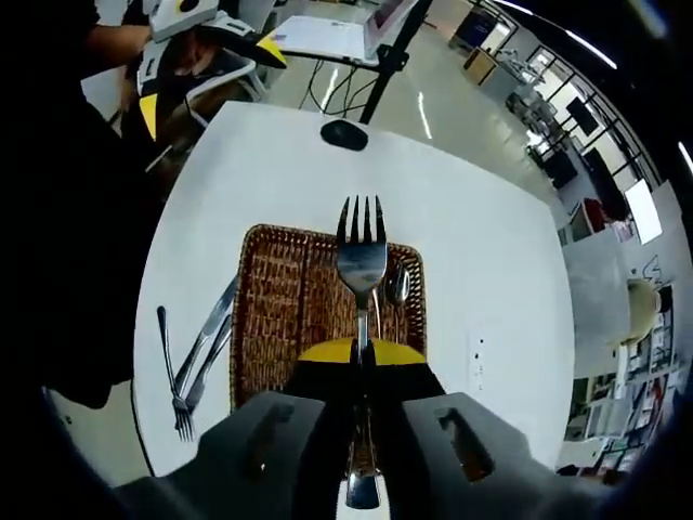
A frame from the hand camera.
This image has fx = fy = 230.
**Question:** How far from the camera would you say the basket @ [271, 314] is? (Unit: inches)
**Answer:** 11.1in

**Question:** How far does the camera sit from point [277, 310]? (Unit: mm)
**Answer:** 288mm

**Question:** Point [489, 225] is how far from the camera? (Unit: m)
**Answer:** 0.508m

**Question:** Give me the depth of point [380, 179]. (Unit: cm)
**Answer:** 44.2cm

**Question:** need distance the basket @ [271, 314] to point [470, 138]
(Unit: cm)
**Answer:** 280.6cm

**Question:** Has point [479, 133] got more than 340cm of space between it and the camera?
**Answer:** no

